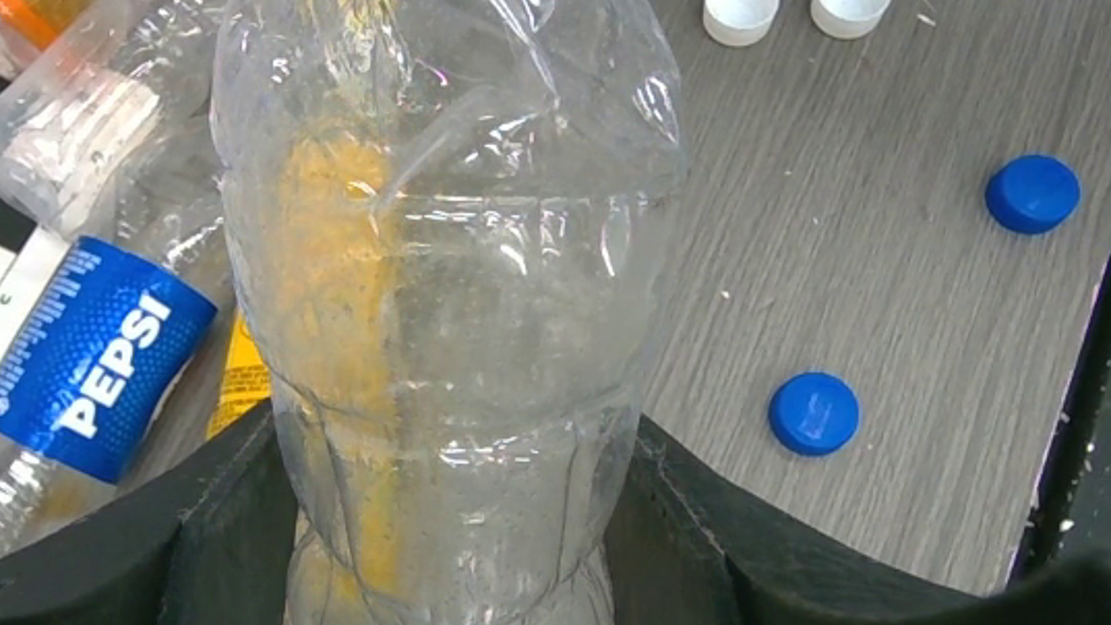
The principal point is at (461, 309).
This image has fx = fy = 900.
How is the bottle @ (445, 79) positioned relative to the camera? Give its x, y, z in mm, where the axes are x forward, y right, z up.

[91, -2, 23]

